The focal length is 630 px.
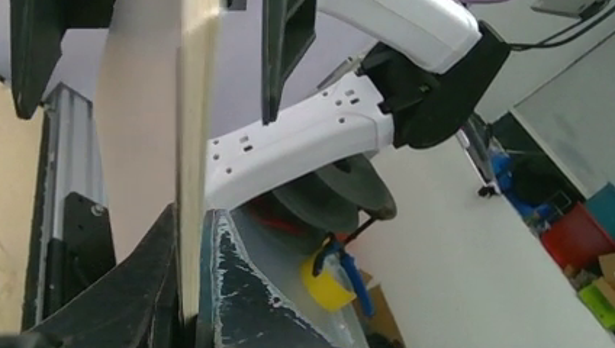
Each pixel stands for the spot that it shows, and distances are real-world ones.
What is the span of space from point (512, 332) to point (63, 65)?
2036 mm

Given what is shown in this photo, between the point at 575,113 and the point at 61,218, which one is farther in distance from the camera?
the point at 575,113

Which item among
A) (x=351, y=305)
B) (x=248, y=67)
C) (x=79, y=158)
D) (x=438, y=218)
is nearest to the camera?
(x=79, y=158)

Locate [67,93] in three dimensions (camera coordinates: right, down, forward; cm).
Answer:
(-31.7, -10.5, 78.8)

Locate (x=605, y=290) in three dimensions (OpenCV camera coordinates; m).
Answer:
(1.062, 0.412, 2.446)

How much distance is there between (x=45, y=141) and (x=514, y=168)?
238.5 centimetres

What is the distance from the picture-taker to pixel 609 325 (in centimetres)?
241.9

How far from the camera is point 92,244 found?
0.61 meters

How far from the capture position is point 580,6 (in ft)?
2.55

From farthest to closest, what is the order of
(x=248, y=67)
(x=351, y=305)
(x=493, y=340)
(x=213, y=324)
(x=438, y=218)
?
1. (x=438, y=218)
2. (x=493, y=340)
3. (x=351, y=305)
4. (x=248, y=67)
5. (x=213, y=324)

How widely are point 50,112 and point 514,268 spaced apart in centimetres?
205.1

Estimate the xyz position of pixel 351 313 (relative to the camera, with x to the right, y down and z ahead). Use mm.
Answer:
(66, 221, 1042)

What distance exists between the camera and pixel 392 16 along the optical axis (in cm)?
47.2

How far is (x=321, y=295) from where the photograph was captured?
3.227ft

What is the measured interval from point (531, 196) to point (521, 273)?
42.5 cm

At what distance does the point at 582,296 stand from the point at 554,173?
50.3 centimetres

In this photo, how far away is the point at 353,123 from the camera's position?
563 millimetres

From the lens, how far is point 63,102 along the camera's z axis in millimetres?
767

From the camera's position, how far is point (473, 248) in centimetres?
254.4

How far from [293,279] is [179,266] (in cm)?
87.2

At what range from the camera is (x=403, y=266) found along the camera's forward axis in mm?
2662

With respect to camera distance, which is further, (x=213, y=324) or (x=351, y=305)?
(x=351, y=305)
